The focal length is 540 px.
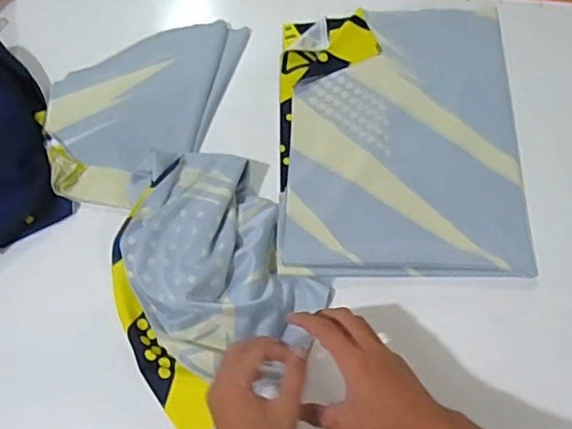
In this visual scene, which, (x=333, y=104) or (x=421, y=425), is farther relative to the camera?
(x=333, y=104)

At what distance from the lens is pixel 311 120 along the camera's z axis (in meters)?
0.744

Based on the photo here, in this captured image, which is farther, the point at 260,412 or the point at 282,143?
the point at 282,143

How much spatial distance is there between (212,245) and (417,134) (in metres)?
0.302

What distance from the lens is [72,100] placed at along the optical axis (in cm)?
76.5

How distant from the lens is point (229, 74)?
778 millimetres

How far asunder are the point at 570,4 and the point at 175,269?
662 mm

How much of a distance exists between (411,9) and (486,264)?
425mm

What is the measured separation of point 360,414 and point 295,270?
21.5 cm

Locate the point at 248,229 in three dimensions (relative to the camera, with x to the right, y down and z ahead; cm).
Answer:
(-4.5, 1.8, 64.7)

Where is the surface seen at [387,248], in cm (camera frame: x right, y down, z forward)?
(12.2, 4.1, 65.1)

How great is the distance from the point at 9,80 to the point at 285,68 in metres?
0.388

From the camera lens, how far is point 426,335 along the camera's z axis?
61.2 centimetres

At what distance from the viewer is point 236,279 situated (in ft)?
2.030

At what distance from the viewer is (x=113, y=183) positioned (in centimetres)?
70.3

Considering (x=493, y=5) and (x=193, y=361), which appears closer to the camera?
(x=193, y=361)

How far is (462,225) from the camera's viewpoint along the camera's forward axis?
2.185ft

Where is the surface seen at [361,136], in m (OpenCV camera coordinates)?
(0.099, -0.102, 0.725)

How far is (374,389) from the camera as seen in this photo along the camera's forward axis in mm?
466

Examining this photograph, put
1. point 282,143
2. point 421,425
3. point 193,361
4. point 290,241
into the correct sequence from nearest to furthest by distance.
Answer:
point 421,425, point 193,361, point 290,241, point 282,143

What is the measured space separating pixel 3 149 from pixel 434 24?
635mm

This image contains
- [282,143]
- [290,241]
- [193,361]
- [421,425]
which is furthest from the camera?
[282,143]

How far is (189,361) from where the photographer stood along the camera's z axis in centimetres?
60.2
